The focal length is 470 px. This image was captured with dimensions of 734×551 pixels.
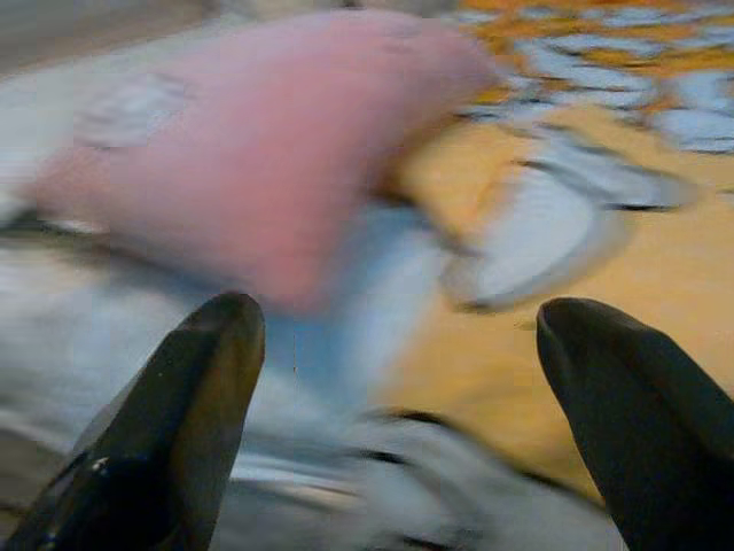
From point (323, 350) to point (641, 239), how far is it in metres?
0.20

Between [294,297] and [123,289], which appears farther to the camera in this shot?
[123,289]

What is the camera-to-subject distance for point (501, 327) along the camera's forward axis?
261 millimetres

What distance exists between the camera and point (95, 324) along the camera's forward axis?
367 mm

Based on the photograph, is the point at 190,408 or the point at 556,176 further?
the point at 556,176

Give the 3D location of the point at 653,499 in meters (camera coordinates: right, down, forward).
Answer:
(0.042, 0.034, 0.069)

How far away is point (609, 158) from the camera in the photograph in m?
0.31

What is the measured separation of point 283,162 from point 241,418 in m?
0.22

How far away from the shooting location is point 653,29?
81.6 cm

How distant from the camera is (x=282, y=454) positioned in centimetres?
31.1

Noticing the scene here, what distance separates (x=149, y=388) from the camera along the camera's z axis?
0.06 m

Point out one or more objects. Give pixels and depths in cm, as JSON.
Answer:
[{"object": "cushion", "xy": [276, 172], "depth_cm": 28.5}]

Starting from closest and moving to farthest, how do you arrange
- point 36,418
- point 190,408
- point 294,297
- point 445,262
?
point 190,408, point 294,297, point 445,262, point 36,418

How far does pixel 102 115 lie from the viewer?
358 millimetres

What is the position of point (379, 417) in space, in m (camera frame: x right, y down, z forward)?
(0.007, 0.087, 0.277)

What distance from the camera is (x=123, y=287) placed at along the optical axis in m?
0.38

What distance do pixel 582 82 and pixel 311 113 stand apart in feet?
1.49

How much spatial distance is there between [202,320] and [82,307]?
0.36 metres
